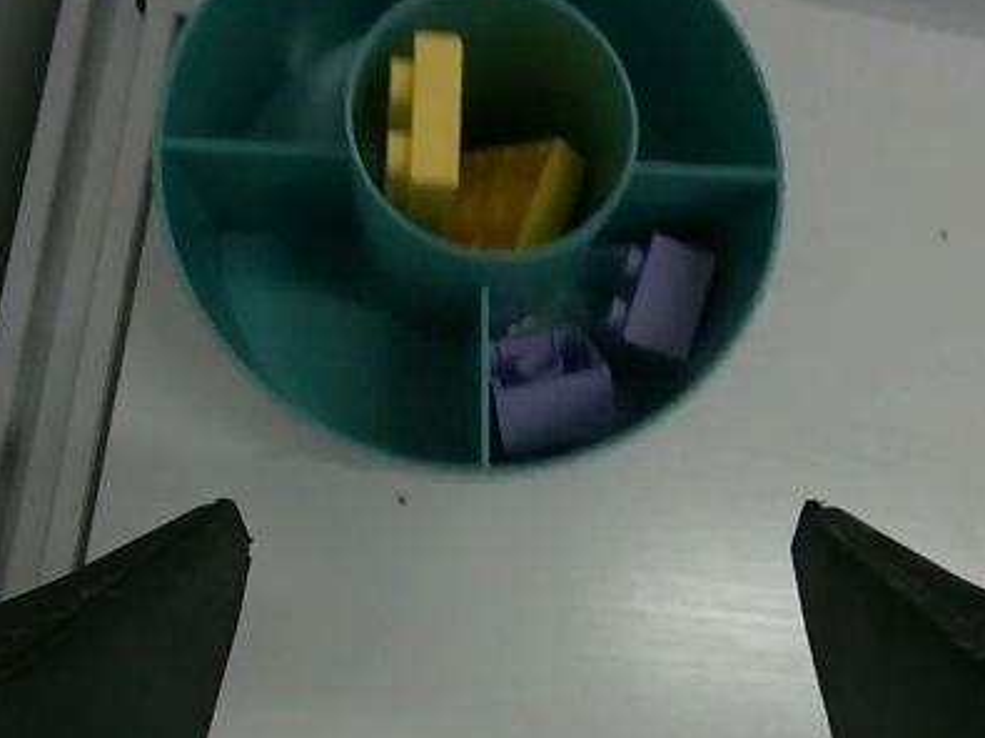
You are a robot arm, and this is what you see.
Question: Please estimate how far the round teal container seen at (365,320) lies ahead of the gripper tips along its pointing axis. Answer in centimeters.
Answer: Approx. 12.4 cm.

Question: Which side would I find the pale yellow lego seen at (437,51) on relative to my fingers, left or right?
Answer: I'm going with left.

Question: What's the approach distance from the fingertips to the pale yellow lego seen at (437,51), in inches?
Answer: 4.1 in more.

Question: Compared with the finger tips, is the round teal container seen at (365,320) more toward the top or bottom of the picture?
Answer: The round teal container seen at (365,320) is closer to the top edge than the finger tips.

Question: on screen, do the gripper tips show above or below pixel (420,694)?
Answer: In the image, the gripper tips are above pixel (420,694).

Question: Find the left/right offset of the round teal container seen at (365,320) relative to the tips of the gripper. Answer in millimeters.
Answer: Maybe 50 mm to the left.

